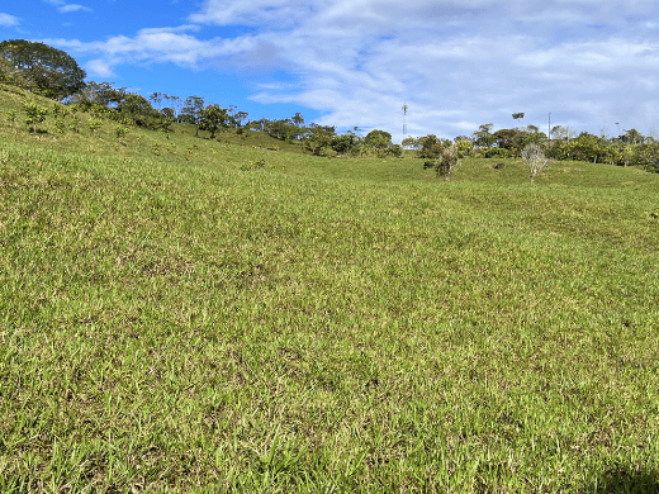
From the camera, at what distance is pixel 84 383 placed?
4.61 m

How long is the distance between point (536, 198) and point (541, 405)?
75.5ft

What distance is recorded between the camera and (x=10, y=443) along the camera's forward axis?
11.9 ft

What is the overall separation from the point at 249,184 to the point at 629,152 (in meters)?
84.2

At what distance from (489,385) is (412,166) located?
60.1 metres

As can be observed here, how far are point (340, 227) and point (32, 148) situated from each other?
12.6 metres

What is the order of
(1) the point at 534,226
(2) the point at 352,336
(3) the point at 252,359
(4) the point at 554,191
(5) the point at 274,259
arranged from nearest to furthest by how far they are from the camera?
(3) the point at 252,359 < (2) the point at 352,336 < (5) the point at 274,259 < (1) the point at 534,226 < (4) the point at 554,191

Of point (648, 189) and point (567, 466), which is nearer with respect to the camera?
point (567, 466)

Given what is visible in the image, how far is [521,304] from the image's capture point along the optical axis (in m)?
9.05

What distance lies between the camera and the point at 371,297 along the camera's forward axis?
8.56m

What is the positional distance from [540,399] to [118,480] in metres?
4.49

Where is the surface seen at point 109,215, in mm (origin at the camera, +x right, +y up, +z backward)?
(-5086, 718, -10198)

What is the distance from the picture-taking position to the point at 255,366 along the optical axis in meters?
5.43

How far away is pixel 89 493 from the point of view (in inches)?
131

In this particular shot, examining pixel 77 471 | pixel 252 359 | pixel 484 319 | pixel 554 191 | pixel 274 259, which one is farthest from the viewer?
pixel 554 191

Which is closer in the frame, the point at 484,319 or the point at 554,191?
the point at 484,319

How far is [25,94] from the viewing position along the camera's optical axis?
53514 mm

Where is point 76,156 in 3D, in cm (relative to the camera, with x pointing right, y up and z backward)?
(-979, 351, -1701)

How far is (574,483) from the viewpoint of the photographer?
3.87 metres

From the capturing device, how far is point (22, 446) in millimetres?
3664

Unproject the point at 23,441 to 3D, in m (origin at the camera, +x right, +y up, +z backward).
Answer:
(-2.56, -1.62, -3.68)

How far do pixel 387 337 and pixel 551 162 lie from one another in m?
61.8

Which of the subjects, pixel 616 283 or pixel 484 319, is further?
pixel 616 283
